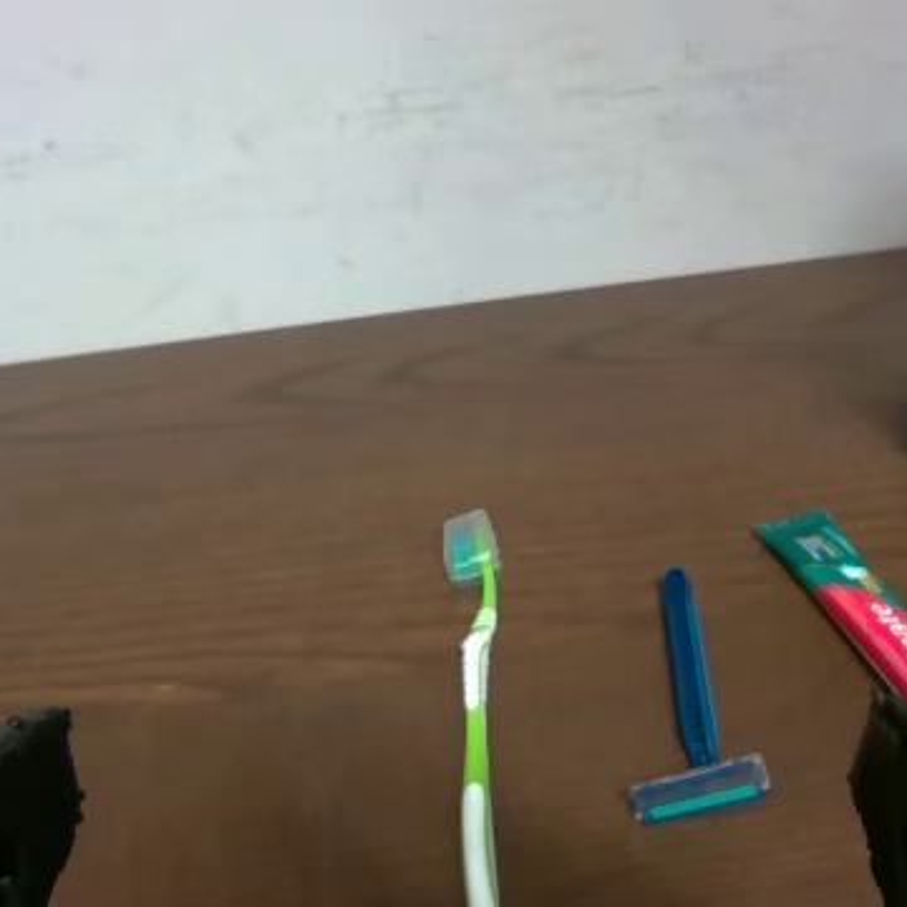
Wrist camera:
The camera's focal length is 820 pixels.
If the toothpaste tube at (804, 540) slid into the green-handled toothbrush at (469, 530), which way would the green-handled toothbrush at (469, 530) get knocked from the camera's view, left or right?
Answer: left
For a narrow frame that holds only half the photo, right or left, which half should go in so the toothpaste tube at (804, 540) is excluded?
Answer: left
